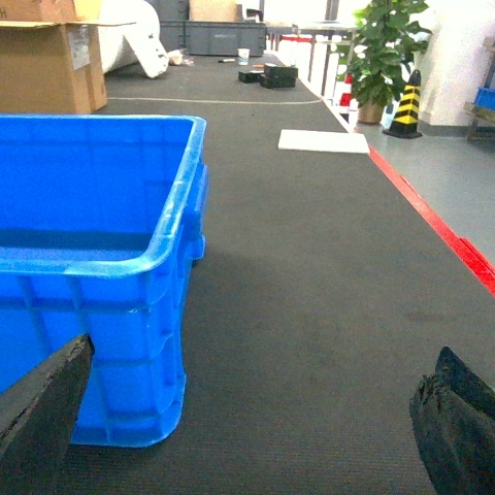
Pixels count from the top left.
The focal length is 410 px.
Q: how far to the box @ (12, 310) from the fingertips
(in centimetres) Just the number.
A: 18.7
